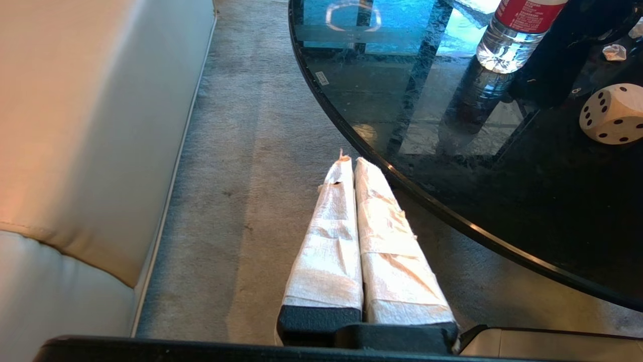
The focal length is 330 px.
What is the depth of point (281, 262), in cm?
72.5
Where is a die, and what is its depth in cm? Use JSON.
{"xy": [610, 114], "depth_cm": 34.1}
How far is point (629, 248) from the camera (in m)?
0.303
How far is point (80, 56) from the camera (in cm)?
42.5
